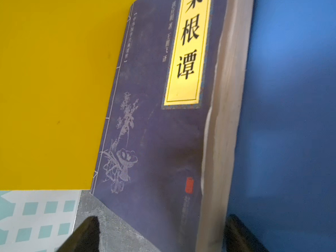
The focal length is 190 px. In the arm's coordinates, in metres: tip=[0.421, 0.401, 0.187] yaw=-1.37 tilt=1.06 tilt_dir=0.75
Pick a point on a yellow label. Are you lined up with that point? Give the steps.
Yellow label: at (185, 89)
Spot straight below the gripper: (176, 229)
Gap right in the image ≈ 0.012 m
Gap up in the image ≈ 0.074 m
Image right, in the arm's axes = (cos(yaw), sin(yaw)) = (cos(-1.37), sin(-1.37)) = (0.199, -0.980)
Image up, in the arm's axes = (-sin(yaw), cos(yaw)) = (0.980, 0.199)
Move = gap right × image right + gap up × image up = 0.012 × (0.199, -0.980) + 0.074 × (0.980, 0.199) = (0.075, 0.003) m
New position = tip + move = (0.421, 0.401) + (0.075, 0.003) = (0.496, 0.404) m
Distance to move = √(0.075² + 0.003²) = 0.075 m
Lined up (within 0.02 m)? 0.075 ≥ 0.02, so no
